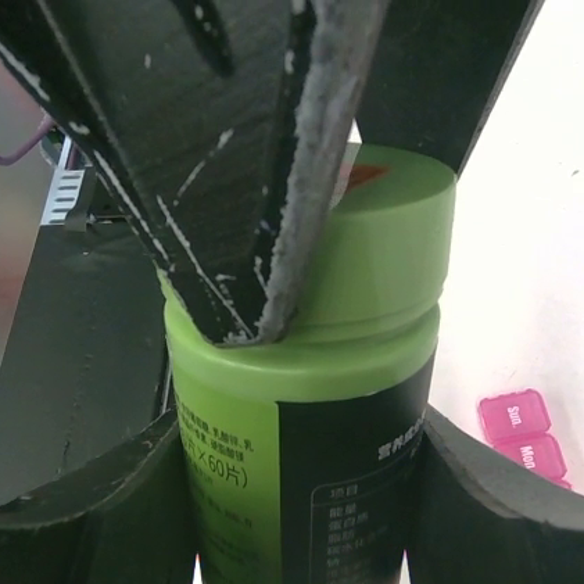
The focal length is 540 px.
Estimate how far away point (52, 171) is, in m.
0.477
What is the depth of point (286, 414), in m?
0.085
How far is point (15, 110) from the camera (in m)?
0.512
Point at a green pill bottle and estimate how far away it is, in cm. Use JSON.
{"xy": [301, 426], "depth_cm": 8.6}
